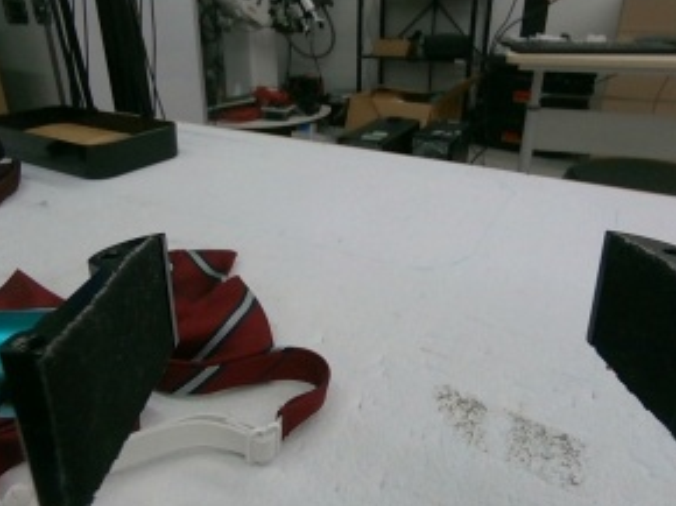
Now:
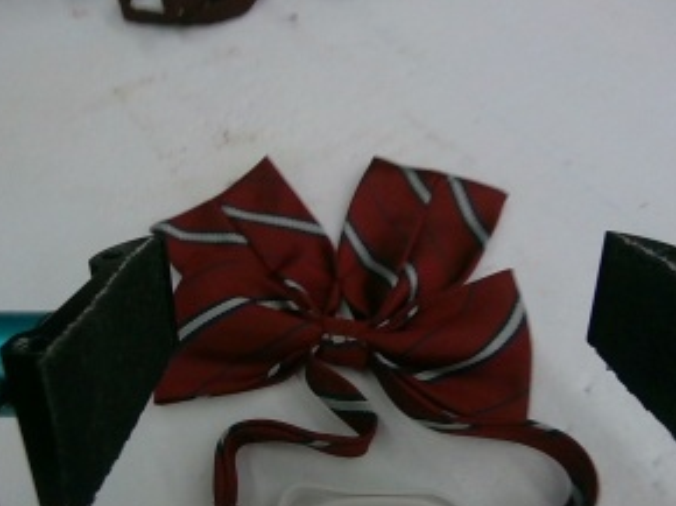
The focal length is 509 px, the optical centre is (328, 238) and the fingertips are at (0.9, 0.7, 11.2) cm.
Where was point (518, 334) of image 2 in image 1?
[252, 310]
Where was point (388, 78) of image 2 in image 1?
[132, 219]
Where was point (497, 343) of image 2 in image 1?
[235, 318]
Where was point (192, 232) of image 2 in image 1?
out of view
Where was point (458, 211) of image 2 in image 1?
[197, 268]
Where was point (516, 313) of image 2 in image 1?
[247, 299]
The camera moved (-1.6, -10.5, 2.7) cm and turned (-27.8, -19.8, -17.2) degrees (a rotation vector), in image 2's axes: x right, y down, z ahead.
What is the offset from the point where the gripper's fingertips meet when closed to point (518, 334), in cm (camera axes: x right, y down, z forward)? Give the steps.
Match in image 1: (252, 310)
Lens distortion: small
With the camera's turn undone = (252, 310) rotated by (27.8, 19.8, 17.2) degrees = (452, 56)
Disparity in y = 56 - 334 = -278 px
Pixels from centre = 56 - 238 = -182 px
Depth = (focal length * move down - pixels from centre * move ahead) / disparity = (509 * (-10.5) - (-182) * 2.7) / (-278) = (-5344.5 - (-491.4)) / (-278) = -4853.1 / (-278) = 17.5 cm
Right of the camera = (x - centre x) * depth / focal length = (518 - 328) * 17.5 / 509 = 6.5 cm
Down from the camera = (y - centre y) * depth / focal length = (334 - 238) * 17.5 / 509 = 3.3 cm
Offset = (right, down, depth) - fingertips = (6.5, 3.3, 17.5) - (0.9, 0.7, 11.2) = (5.6, 2.6, 6.3) cm
If I closed now, would that point be between the fingertips? no
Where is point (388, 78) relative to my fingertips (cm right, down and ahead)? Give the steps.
Match in image 1: (132, 219)
Lens distortion: small
With the camera's turn undone = (132, 219) rotated by (27.8, 19.8, 17.2) degrees = (357, -82)
Disparity in y = -82 - 78 = -160 px
Pixels from centre = -82 - 238 = -320 px
Depth = (focal length * move down - pixels from centre * move ahead) / disparity = (509 * (-10.5) - (-320) * 2.7) / (-160) = (-5344.5 - (-864)) / (-160) = -4480.5 / (-160) = 28.0 cm
Right of the camera = (x - centre x) * depth / focal length = (388 - 328) * 28.0 / 509 = 3.3 cm
Down from the camera = (y - centre y) * depth / focal length = (78 - 238) * 28.0 / 509 = -8.8 cm
Offset = (right, down, depth) - fingertips = (3.3, -8.8, 28.0) - (0.9, 0.7, 11.2) = (2.4, -9.5, 16.8) cm
If I closed now, would that point be between the fingertips? no
